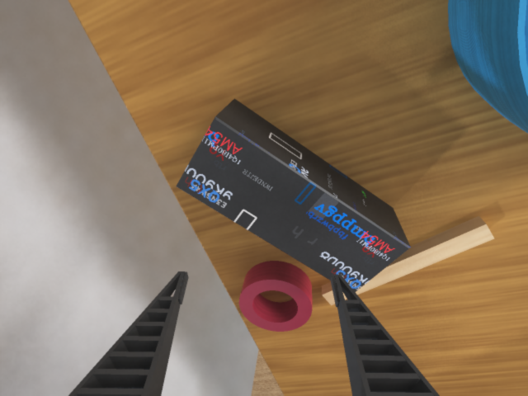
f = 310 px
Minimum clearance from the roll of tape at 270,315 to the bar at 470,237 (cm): 0.7 cm
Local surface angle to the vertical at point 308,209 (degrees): 90°
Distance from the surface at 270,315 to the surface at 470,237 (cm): 14.1 cm
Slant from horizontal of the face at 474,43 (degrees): 86°
